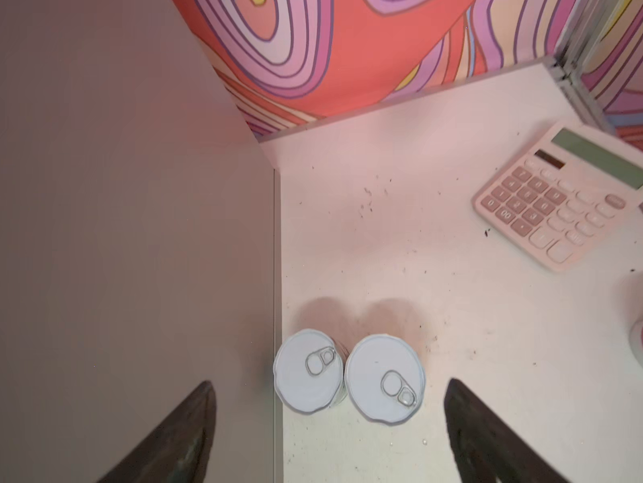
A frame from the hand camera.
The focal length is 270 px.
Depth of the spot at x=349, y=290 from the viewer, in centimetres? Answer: About 35.9 cm from the camera.
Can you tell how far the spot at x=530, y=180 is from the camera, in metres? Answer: Roughly 0.329 m from the viewpoint.
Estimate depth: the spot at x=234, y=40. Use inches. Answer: The camera is 16.2 in from the spot at x=234, y=40.
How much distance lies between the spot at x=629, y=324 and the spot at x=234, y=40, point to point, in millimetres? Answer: They're about 591 mm apart.
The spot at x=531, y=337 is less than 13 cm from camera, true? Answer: no
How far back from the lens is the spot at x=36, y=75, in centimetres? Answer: Around 13.0 cm.
